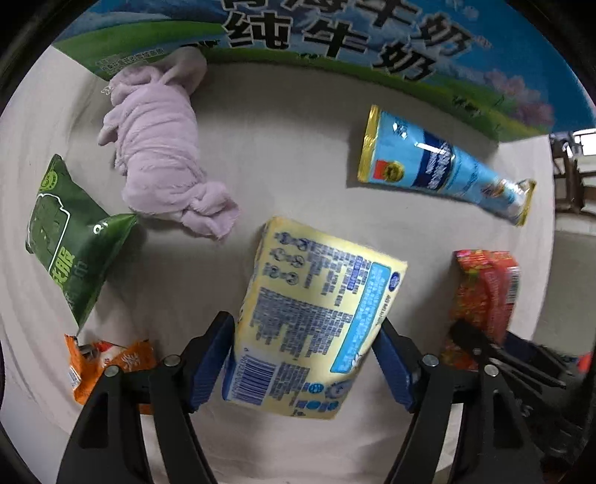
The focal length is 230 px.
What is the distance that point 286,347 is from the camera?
0.295 ft

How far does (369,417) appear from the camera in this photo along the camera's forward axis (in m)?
0.21

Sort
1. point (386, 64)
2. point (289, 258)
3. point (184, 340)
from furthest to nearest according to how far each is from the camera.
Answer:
point (184, 340) > point (386, 64) > point (289, 258)

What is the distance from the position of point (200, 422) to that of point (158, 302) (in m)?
0.15

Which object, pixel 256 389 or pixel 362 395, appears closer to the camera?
pixel 256 389

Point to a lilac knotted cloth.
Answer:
(163, 164)

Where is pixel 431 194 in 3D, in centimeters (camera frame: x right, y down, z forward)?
(12.3, -5.4, 18.4)

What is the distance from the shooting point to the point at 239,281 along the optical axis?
0.17 m

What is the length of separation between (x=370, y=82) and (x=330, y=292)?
18.8 centimetres

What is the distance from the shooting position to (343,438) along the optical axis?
21.0 cm

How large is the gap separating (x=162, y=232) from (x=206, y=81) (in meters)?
0.14

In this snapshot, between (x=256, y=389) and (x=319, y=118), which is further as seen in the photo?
(x=319, y=118)

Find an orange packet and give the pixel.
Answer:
[111,365]

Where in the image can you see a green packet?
(67, 238)

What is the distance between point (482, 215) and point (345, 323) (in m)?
0.22

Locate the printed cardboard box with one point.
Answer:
(335, 40)

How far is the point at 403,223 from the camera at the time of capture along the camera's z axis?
0.607ft

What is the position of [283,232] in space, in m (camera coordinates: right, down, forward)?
(-0.006, -0.008, 0.087)

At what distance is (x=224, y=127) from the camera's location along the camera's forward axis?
0.505 ft

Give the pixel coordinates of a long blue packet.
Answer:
[443, 167]

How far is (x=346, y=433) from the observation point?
209 millimetres

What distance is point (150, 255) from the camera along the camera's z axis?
161 millimetres

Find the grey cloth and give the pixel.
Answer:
(282,156)
